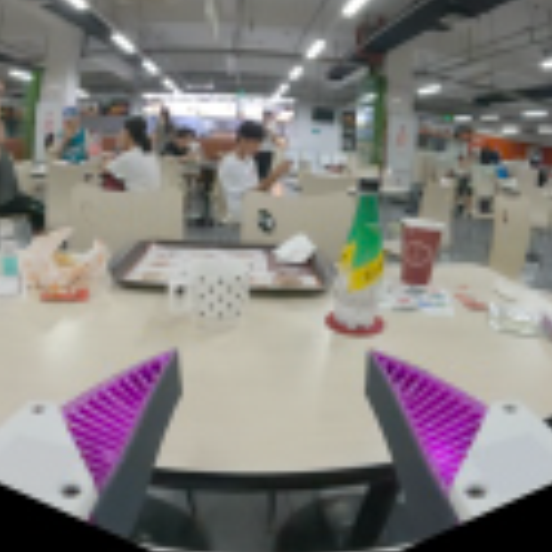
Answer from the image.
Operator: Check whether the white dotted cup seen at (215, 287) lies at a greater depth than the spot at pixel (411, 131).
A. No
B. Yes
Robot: A. No
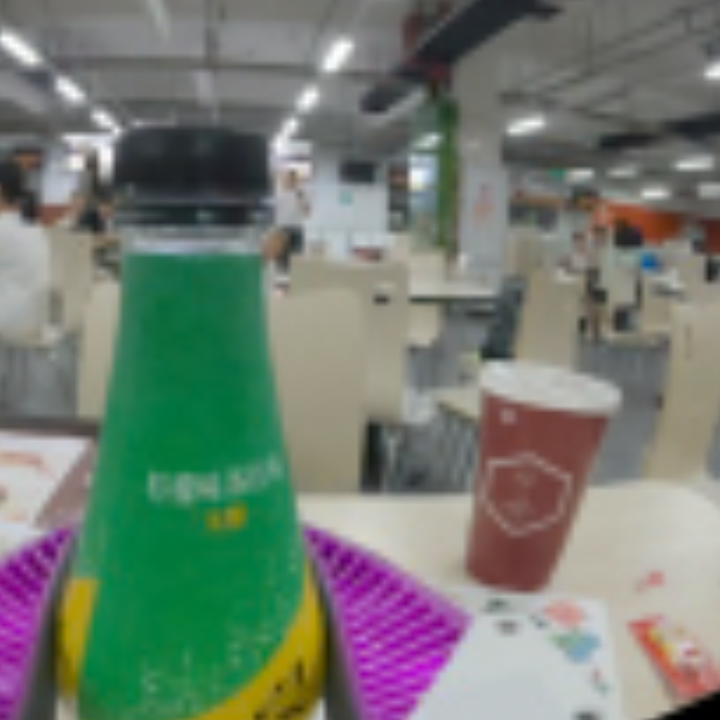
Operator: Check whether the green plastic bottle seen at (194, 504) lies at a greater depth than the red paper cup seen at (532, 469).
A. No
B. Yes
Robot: A. No
